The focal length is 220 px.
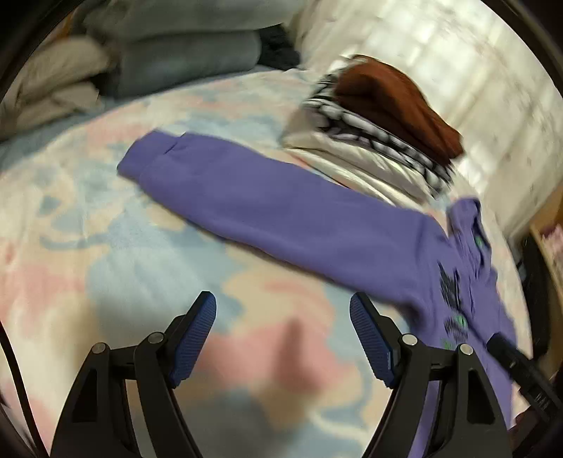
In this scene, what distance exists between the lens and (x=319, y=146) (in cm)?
30.5

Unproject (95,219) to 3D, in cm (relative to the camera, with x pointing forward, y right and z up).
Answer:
(13.0, -15.4, 1.6)

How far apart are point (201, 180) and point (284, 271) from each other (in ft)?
0.357

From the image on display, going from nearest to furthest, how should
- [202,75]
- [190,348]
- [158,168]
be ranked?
[190,348]
[158,168]
[202,75]

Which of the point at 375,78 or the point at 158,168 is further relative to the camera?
the point at 375,78

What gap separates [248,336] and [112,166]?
8.46 inches

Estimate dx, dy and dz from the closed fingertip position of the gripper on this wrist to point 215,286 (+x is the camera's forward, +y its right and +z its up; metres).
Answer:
(0.014, -0.046, 0.001)

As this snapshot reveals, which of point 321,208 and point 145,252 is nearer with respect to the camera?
point 145,252

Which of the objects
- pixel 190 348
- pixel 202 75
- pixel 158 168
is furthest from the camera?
pixel 202 75

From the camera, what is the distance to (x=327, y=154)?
310 mm

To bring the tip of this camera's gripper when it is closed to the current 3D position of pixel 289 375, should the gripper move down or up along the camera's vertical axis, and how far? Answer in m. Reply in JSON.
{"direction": "down", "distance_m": 0.056}

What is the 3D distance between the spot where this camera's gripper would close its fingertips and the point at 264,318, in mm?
27

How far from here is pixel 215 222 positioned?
0.556 feet

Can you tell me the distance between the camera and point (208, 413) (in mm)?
90

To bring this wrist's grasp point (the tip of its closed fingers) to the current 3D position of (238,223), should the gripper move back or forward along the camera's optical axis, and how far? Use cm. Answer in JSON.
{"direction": "forward", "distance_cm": 4.6}

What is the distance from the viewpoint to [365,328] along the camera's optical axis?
3.17 inches

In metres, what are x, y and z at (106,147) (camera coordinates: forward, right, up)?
(0.180, -0.210, 0.108)

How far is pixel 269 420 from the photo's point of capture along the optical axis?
0.099 meters

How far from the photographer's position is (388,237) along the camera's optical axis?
24.5 centimetres

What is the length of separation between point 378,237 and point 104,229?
274 millimetres

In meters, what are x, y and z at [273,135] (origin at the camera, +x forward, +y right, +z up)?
(0.327, -0.013, 0.168)

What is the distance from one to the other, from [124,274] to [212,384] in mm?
92

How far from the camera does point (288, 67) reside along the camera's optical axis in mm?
834

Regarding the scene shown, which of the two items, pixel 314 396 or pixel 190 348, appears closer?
pixel 190 348

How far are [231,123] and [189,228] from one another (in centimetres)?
22.7

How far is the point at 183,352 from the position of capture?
2.72 inches

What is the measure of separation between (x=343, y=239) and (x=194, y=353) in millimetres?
170
